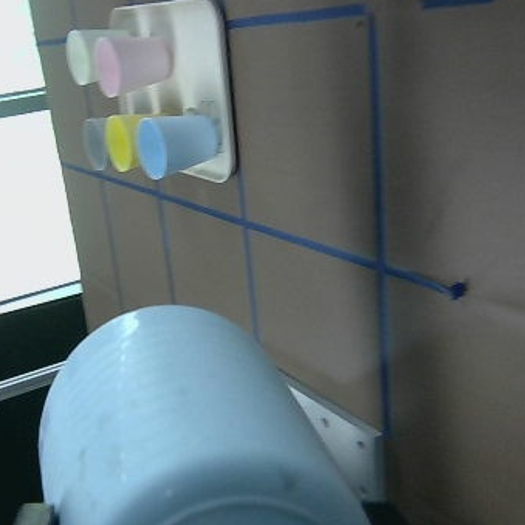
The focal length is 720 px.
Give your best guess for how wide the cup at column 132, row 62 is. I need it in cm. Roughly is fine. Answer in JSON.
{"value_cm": 6}
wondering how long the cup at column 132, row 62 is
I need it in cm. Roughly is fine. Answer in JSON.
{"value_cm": 10}
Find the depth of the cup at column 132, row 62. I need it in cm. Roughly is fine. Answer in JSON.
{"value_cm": 93}
